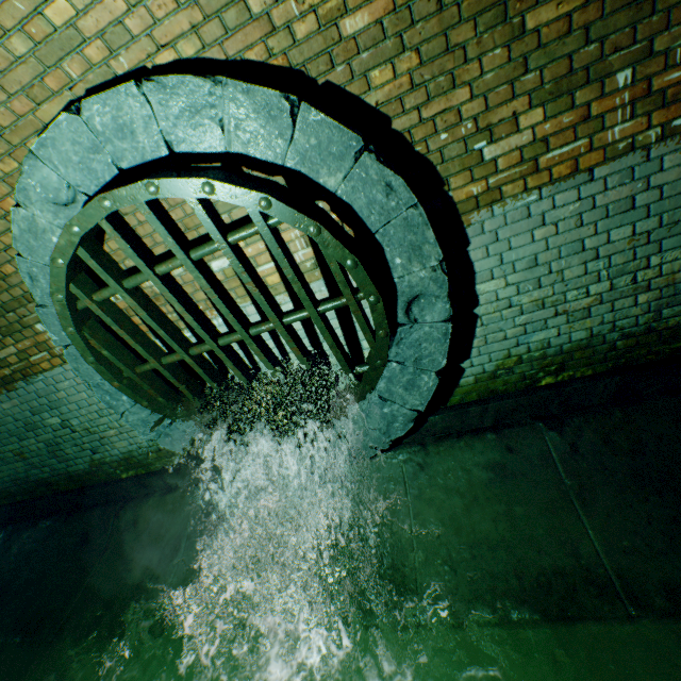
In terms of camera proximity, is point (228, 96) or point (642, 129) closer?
point (228, 96)

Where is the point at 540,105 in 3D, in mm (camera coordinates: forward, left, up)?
(2068, -1212, 1425)

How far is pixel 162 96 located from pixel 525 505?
3.71 metres

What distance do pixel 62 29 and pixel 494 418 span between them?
393cm

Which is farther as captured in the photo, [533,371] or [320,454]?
[320,454]

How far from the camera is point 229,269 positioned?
112 inches

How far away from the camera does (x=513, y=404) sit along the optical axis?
3.03 m

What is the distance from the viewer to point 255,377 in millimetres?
3172

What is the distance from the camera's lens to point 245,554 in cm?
332

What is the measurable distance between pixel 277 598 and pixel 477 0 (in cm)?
430

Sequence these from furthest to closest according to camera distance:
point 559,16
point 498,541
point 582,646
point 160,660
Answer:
point 160,660, point 498,541, point 582,646, point 559,16

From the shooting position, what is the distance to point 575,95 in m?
2.03

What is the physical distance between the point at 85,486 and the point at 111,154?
176 inches

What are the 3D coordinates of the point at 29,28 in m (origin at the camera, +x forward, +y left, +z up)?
(1.74, 1.59, 1.60)

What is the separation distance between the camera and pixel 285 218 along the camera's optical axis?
200 centimetres

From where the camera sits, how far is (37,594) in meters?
3.98

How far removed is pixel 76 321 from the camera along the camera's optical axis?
8.57 feet

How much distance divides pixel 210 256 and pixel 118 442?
2.81m

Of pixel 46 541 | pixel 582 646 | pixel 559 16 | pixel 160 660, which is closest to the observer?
pixel 559 16

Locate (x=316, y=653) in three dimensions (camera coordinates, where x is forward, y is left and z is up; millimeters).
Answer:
(2541, 179, -2339)

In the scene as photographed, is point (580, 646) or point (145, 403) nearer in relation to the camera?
point (580, 646)

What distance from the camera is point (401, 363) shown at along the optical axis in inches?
109

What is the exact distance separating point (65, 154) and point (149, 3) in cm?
100
